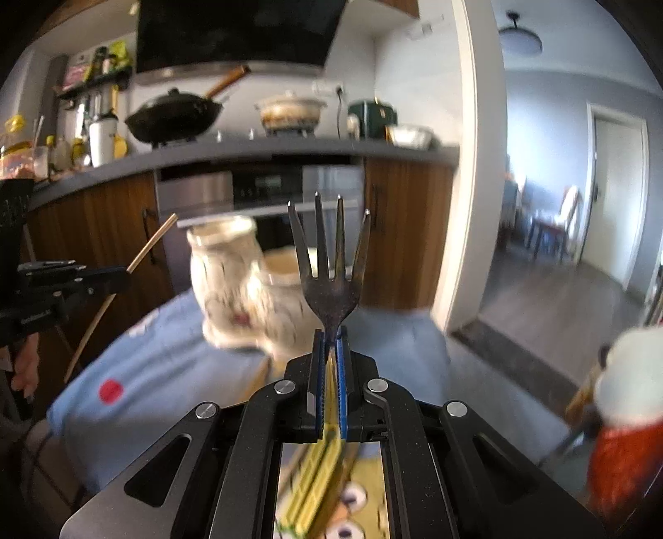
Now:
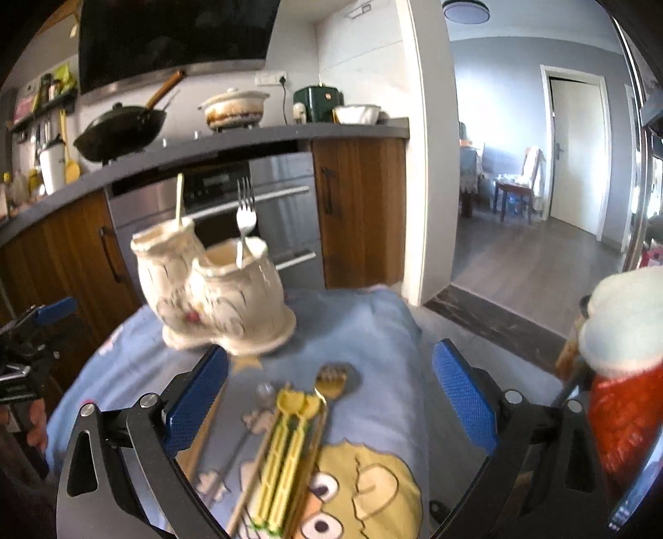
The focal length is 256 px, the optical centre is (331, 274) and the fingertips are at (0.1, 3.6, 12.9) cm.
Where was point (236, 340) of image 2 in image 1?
[284, 347]
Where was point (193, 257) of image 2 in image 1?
[253, 260]
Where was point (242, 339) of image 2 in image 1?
[290, 347]
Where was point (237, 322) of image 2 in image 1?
[290, 331]
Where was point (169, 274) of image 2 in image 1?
[225, 272]
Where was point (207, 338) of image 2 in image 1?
[252, 341]
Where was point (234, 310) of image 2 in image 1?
[290, 320]
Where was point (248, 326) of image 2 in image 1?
[299, 336]
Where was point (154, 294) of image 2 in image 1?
[205, 288]
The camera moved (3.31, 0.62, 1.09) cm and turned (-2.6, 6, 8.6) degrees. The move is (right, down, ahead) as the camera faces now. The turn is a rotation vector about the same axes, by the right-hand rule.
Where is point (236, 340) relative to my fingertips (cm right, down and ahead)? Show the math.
Match in image 1: (284, 347)
Lens distortion: too large to triangulate
Depth by eye ≈ 25.4 cm
Right of the camera ≈ -10.2 cm
Down from the camera ≈ 7.1 cm
From the fingertips = (right, down, depth) − fingertips = (-10.2, 7.1, 25.4) − (0.1, 3.6, 12.9) = (-10.3, 3.5, 12.5) cm
Between the fingers? no
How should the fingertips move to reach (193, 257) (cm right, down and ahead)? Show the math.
Match in image 1: (253, 260)
Lens distortion: too large to triangulate
Depth by eye ≈ 24.6 cm
Right of the camera ≈ -14.8 cm
Down from the camera ≈ -1.8 cm
From the fingertips = (right, down, depth) − fingertips = (-14.8, -1.8, 24.6) − (0.1, 3.6, 12.9) = (-14.9, -5.4, 11.7) cm
Between the fingers? no
